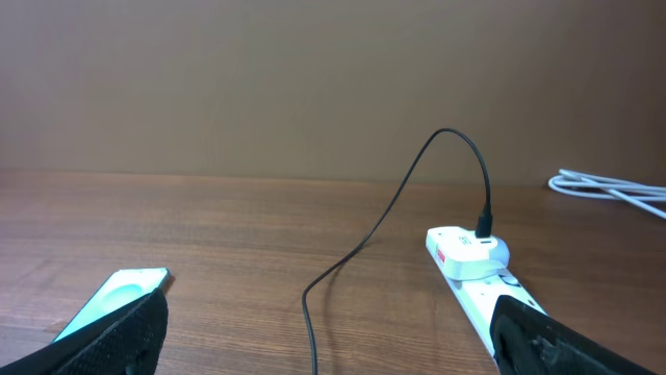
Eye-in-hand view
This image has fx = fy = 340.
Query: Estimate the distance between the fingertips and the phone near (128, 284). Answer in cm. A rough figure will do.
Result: 35 centimetres.
